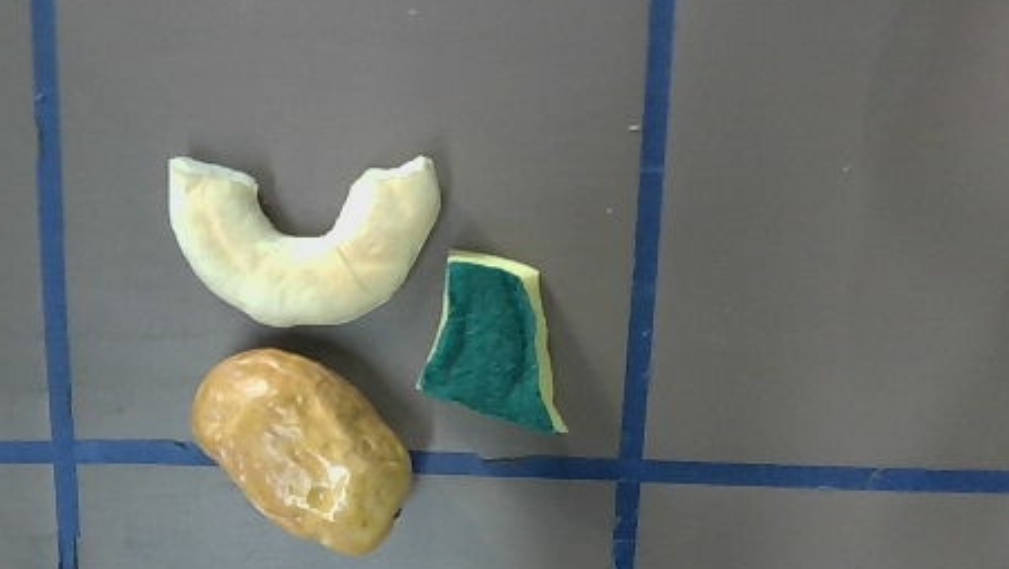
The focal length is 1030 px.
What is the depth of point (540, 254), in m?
0.415
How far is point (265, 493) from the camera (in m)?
0.386
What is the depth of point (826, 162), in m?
0.404
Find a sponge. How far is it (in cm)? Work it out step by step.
Position in the image: (493, 339)
Edges: (490, 417), (526, 265)
Apparent size = √((526 − 490)² + (417 − 265)²) = 156 px
Real size ≈ 6.0 cm
Depth = focal length × real size / apparent size = 1030 × 6.0 / 156 = 39.6 cm
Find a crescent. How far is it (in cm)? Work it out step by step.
Position in the image: (303, 254)
Edges: (178, 242), (426, 240)
Apparent size = √((426 − 178)² + (242 − 240)²) = 248 px
Real size ≈ 9.5 cm
Depth = focal length × real size / apparent size = 1030 × 9.5 / 248 = 39.5 cm
